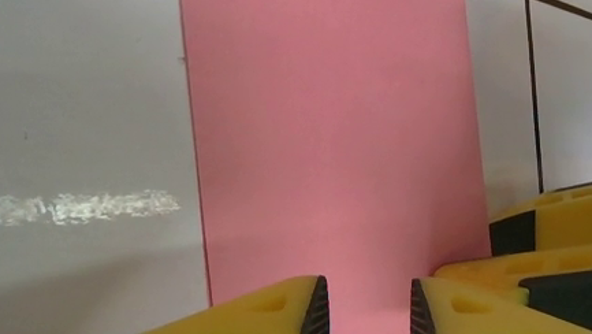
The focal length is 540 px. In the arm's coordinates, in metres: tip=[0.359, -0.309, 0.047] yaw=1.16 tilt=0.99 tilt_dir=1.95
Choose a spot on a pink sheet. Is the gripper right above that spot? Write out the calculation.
Pink sheet: pixel (330, 63)
Going straight down, the gripper lands at: (245, 280)
Offset right in the image: about 0.023 m
Offset up in the image: about 0.053 m
Image right, in the arm's axes = (cos(yaw), sin(yaw)) = (cos(1.16), sin(1.16)) = (0.399, 0.917)
Image up, in the arm's axes = (-sin(yaw), cos(yaw)) = (-0.917, 0.399)
Move = offset right * image right + offset up * image up = 0.023 * (0.399, 0.917) + 0.053 * (-0.917, 0.399) = (-0.039, 0.042) m
Goal = tip + move = (0.359, -0.309) + (-0.039, 0.042) = (0.320, -0.267) m
Distance to move = sqrt((-0.039)^2 + 0.042^2) = 0.057 m
Lined up (within 0.02 m)? 0.057 >= 0.02, so no
